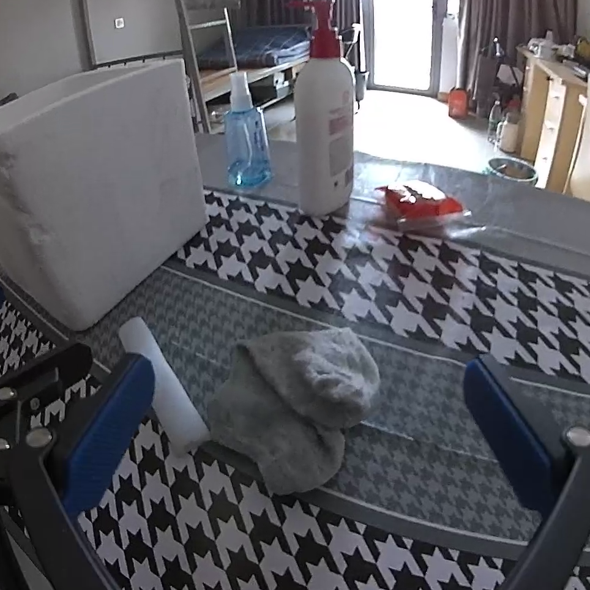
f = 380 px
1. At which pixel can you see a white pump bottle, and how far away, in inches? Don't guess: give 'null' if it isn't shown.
(x=324, y=127), 12.1 inches
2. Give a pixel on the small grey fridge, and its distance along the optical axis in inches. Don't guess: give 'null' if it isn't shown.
null
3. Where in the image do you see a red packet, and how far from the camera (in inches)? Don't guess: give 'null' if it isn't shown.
(x=415, y=201), 13.0 inches
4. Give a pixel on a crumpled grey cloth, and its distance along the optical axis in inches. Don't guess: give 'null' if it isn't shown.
(x=302, y=406), 7.2 inches
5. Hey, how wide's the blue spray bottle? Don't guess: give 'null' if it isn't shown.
1.8 inches
